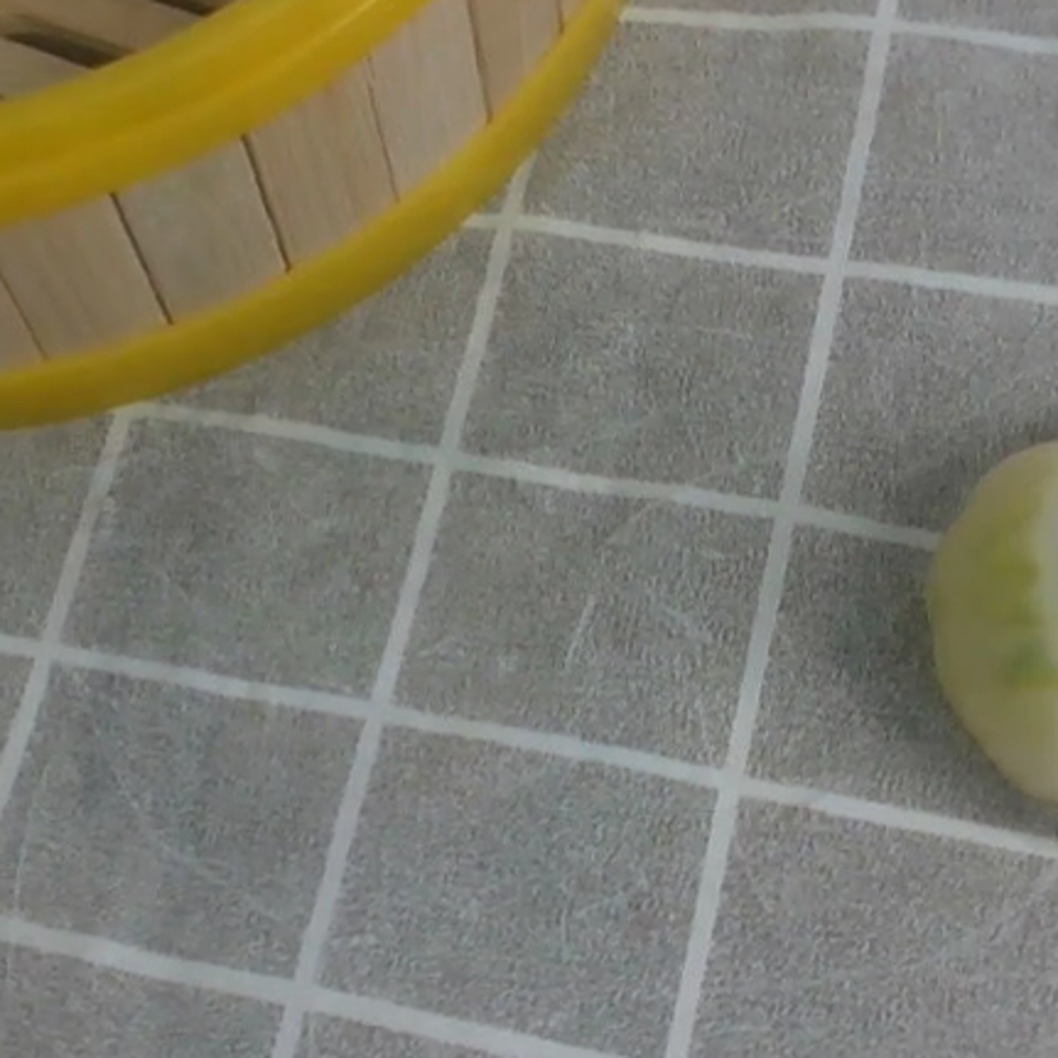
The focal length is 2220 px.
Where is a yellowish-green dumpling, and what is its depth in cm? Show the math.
Pixel: (1046, 627)
Edges: (1042, 802), (1046, 441)
Size in the image = sqrt((1046 - 1042)^2 + (802 - 441)^2) = 361 px
True size ≈ 4.7 cm
Depth = focal length * true size / size in the image = 2220 * 4.7 / 361 = 28.9 cm
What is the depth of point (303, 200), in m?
0.303
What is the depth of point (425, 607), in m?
0.312
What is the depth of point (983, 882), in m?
0.286
